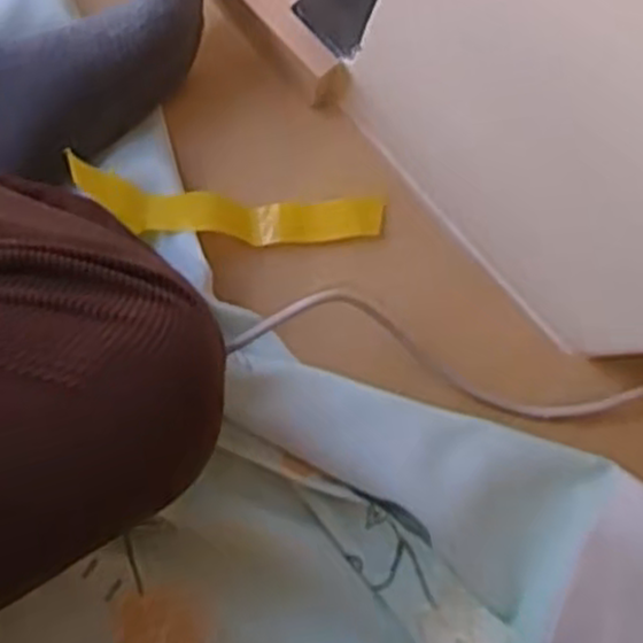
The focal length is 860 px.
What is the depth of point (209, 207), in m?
0.545
